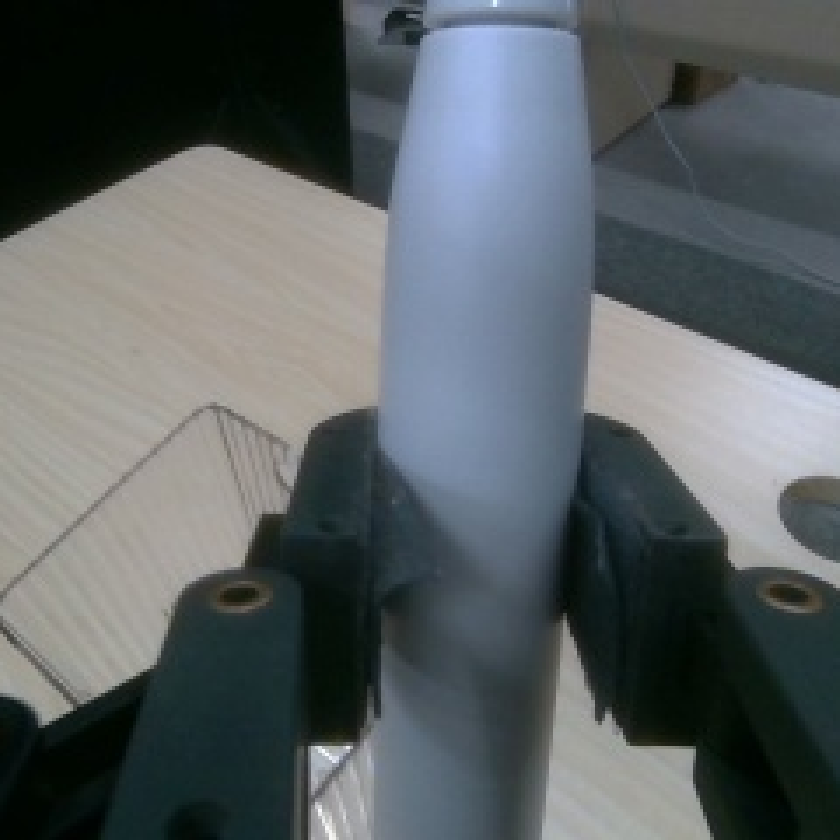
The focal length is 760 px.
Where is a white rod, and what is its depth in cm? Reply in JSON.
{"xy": [495, 201], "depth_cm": 7.8}
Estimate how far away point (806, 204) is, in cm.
157.1
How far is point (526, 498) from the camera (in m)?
0.084
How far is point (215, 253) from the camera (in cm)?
51.6
